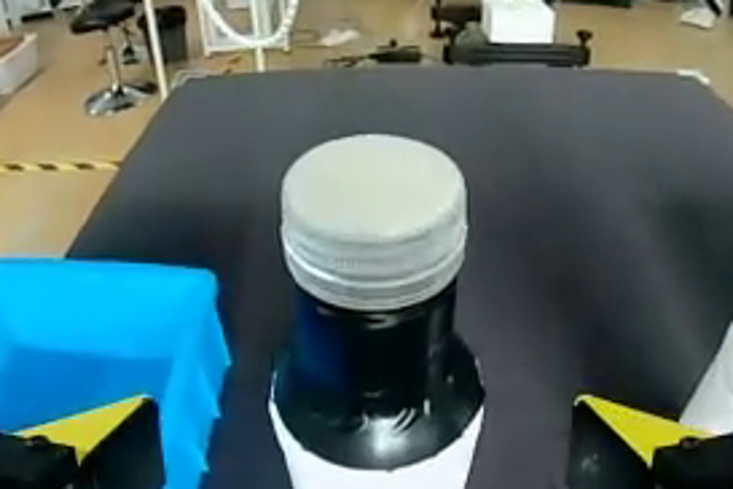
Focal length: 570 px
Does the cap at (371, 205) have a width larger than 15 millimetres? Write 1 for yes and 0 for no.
1
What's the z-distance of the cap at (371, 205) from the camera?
4.4 inches
